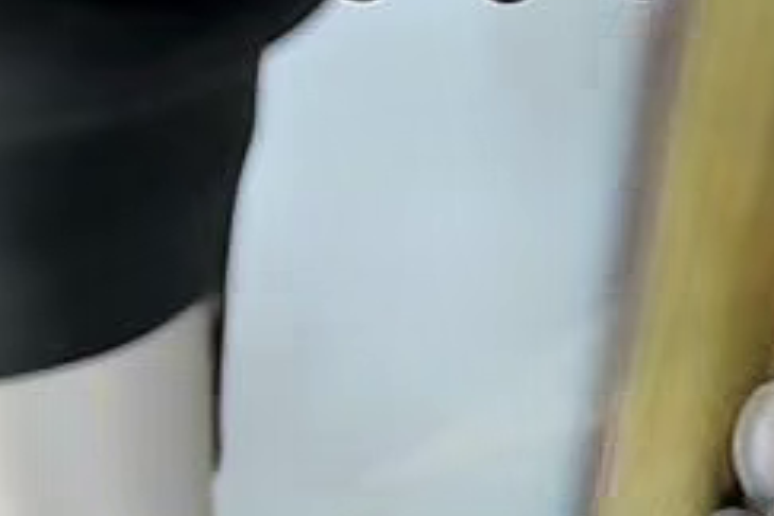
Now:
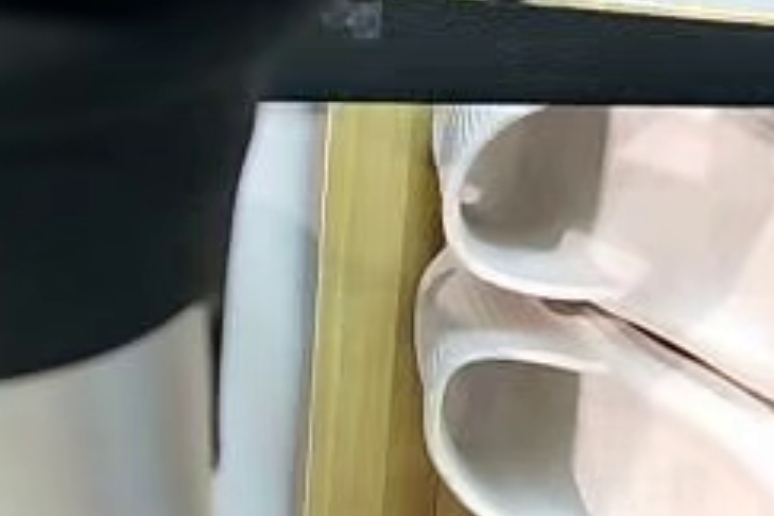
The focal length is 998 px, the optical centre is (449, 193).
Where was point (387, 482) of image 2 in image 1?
out of view
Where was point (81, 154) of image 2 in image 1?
on the gripper
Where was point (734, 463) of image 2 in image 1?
out of view
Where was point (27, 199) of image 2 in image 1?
on the gripper
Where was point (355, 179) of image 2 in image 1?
out of view
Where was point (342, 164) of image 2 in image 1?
out of view
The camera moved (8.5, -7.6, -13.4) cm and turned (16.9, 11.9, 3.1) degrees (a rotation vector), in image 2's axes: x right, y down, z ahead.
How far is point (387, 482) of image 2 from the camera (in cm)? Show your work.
In image 1: out of view, so can't triangulate
Depth: about 54.8 cm
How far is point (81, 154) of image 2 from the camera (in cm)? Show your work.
In image 1: it moves with the camera, so can't triangulate
Depth: about 6.0 cm
